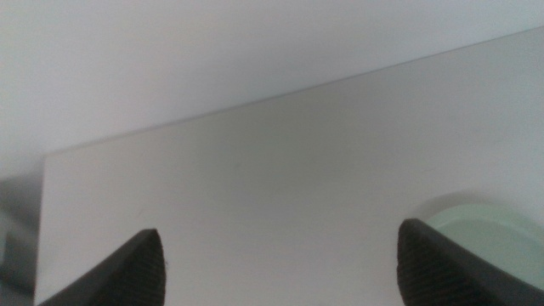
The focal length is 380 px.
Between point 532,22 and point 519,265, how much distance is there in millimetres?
447

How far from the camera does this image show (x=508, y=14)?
0.645 m

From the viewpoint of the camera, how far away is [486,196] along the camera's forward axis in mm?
529

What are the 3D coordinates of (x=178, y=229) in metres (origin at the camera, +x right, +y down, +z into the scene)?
(-0.127, 0.103, 0.522)

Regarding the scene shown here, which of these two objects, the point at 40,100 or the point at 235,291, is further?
the point at 40,100

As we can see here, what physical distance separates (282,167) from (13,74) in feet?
1.224

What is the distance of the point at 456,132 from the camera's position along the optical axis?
0.599 meters

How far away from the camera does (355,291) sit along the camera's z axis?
1.508ft

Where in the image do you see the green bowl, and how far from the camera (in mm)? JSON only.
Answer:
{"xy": [497, 229], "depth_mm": 503}

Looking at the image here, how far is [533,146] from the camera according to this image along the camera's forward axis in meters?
0.573

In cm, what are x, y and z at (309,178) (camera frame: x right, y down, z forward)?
(5.5, 3.7, 55.9)

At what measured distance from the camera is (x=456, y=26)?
2.083 ft

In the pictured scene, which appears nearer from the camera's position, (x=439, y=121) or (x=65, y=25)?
(x=65, y=25)

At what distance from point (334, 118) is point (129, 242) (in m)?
0.550

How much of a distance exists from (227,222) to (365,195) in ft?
0.638

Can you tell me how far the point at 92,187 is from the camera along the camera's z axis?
57.4 centimetres

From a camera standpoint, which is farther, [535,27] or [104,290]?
[535,27]

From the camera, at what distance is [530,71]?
25.93 inches
